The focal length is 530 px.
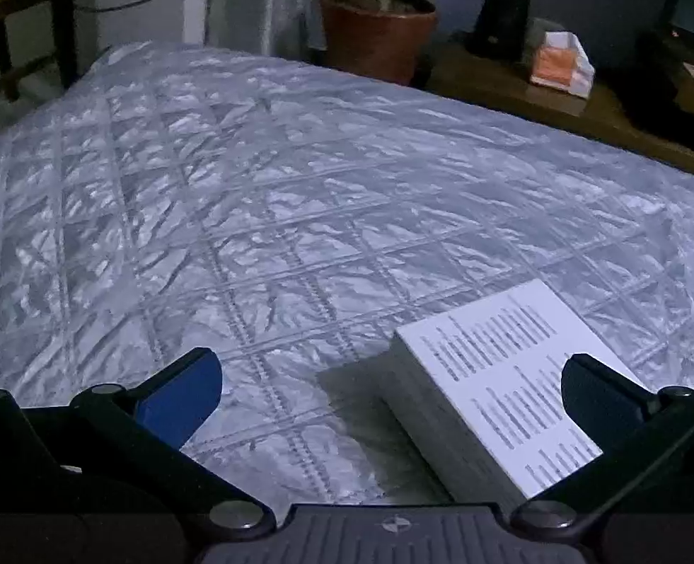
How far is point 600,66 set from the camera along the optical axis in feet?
4.144

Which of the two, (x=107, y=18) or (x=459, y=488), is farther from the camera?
(x=107, y=18)

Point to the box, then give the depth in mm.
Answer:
(488, 376), 236 mm

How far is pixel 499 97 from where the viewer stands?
3.315ft

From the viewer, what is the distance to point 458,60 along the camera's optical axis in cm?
114.6

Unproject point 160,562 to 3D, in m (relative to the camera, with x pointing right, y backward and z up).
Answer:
(-0.022, -0.053, -0.033)

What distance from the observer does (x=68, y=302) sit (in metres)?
0.313

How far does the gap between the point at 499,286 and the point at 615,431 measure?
0.867 ft

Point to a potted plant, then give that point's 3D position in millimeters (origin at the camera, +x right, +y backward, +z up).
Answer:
(379, 30), at (60, -992, 511)

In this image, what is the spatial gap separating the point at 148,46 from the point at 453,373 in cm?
64.1

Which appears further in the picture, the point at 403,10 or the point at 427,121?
the point at 403,10

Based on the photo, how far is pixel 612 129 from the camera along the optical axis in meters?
0.957

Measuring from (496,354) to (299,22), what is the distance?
1167 mm

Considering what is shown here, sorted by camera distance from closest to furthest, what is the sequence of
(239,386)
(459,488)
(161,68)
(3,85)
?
(459,488)
(239,386)
(161,68)
(3,85)

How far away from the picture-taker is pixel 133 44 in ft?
2.148

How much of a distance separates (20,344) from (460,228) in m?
0.331

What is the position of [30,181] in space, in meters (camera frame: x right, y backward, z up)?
(-0.283, -0.403, 0.081)

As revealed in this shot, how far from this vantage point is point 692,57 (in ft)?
3.247

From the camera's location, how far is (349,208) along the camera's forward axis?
0.416 m
